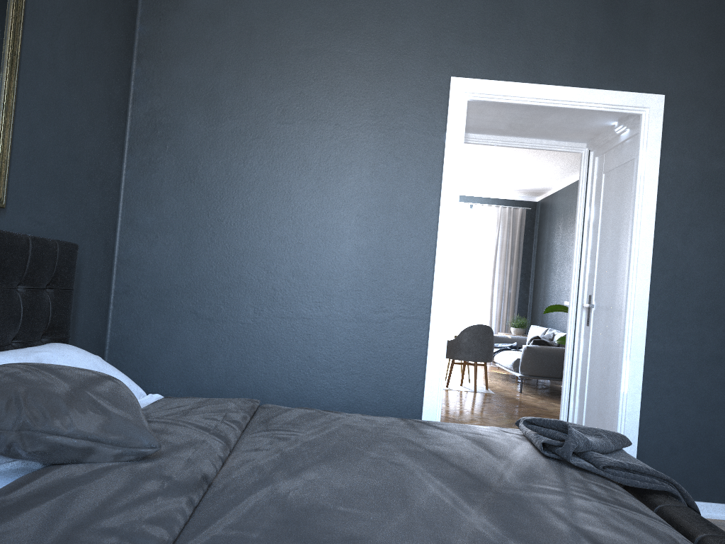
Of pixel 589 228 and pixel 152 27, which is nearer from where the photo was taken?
pixel 152 27

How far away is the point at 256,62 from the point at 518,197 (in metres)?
8.35

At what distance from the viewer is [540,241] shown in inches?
421

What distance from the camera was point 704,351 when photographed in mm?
3441

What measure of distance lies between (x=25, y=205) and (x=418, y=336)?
6.55ft

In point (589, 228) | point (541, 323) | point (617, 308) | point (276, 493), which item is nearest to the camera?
point (276, 493)

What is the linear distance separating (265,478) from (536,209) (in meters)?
10.4

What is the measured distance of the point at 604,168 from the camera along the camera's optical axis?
4.17 meters

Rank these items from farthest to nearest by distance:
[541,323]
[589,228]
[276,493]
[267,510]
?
[541,323]
[589,228]
[276,493]
[267,510]

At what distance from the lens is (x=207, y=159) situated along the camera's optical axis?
3.47m

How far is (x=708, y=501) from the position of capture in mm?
3426

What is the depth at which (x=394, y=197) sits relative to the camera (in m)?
3.46

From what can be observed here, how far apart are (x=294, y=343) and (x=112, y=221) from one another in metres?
1.19

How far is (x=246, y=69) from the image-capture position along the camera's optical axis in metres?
3.48

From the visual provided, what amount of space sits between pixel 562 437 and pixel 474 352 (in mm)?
5717

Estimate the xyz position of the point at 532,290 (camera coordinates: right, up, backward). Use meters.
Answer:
(2.97, -0.14, -10.93)

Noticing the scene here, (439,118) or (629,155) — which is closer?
(439,118)

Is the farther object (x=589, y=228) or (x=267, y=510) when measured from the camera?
(x=589, y=228)

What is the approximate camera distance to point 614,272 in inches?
153

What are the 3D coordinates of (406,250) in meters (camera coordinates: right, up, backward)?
(0.24, 0.17, -3.46)

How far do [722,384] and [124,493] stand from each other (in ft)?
10.8

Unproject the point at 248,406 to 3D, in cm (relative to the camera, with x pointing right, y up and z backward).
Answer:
(-41, -46, -229)

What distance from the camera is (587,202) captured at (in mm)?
4367
